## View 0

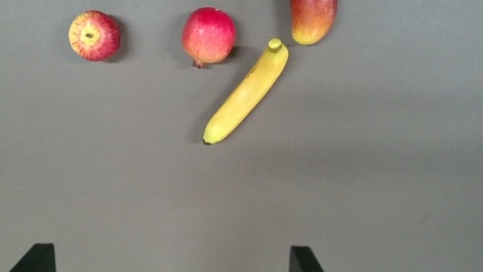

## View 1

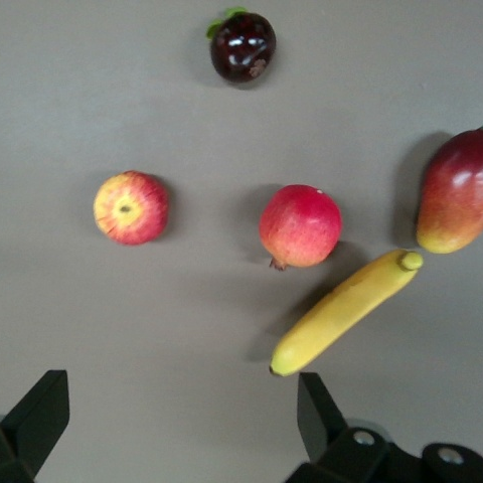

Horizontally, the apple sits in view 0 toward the left.
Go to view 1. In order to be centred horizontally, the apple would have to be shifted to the right.
